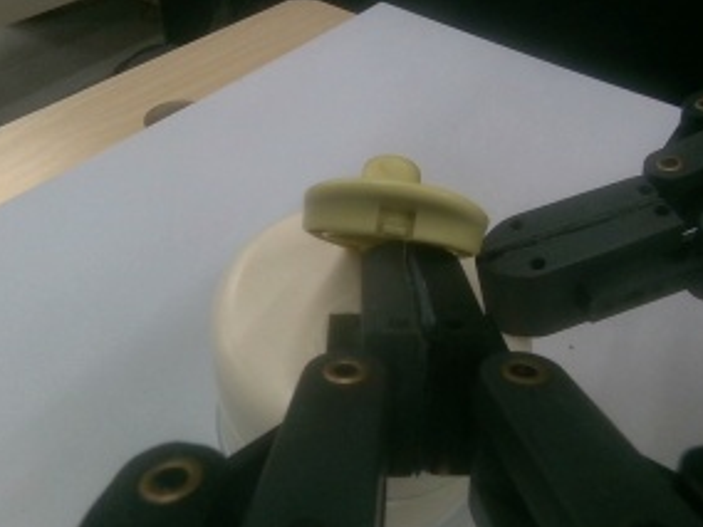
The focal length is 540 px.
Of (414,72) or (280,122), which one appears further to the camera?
(414,72)

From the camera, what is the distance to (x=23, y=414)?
222 mm

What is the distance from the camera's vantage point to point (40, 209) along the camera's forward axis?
301 millimetres

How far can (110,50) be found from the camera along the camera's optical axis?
1730mm

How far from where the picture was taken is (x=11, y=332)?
0.811 feet

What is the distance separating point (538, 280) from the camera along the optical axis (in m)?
0.10

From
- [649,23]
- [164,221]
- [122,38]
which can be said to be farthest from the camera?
[122,38]

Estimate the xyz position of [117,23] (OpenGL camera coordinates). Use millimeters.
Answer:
(-815, 838, -1847)

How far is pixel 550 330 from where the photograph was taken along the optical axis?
0.341ft

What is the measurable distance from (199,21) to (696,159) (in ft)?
5.09

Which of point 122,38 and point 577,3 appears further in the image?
point 122,38

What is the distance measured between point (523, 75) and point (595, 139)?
0.310ft

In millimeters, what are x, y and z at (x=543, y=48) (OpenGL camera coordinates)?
(192, 216, -532)

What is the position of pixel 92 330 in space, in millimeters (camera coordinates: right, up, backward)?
(-121, -31, -251)

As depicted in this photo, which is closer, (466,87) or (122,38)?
(466,87)

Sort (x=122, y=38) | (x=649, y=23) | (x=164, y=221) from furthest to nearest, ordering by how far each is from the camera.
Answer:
1. (x=122, y=38)
2. (x=649, y=23)
3. (x=164, y=221)

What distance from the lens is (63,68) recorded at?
64.38 inches

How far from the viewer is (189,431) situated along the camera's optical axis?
0.22 meters

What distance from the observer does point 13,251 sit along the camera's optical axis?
27.9cm

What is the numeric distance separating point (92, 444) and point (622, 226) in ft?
0.68

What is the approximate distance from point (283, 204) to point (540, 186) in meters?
0.17

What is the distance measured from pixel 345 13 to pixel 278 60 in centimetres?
16.3

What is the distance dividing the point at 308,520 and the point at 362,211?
0.207ft
